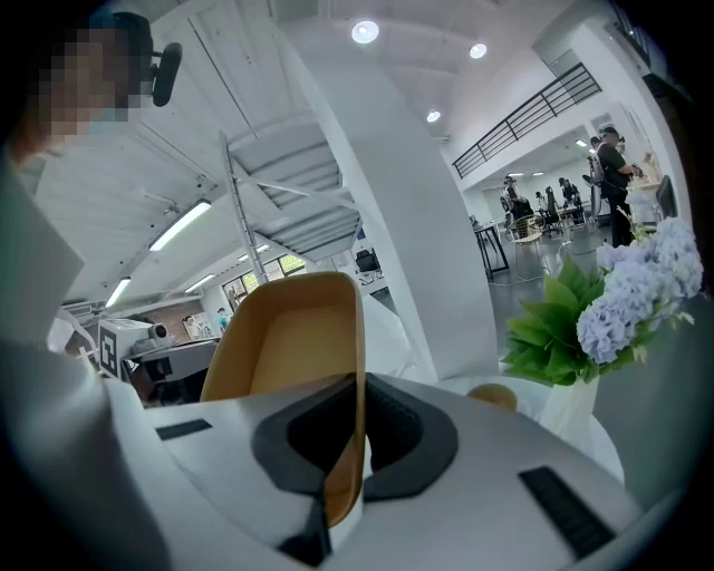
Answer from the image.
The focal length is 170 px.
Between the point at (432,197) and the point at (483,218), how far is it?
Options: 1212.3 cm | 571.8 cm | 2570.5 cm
571.8 cm
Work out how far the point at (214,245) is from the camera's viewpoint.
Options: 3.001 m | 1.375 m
3.001 m
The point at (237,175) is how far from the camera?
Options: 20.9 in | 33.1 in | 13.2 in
20.9 in
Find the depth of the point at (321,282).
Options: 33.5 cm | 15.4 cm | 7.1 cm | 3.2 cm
15.4 cm
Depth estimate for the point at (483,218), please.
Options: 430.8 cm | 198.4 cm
430.8 cm
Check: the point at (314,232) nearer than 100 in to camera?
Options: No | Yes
Yes
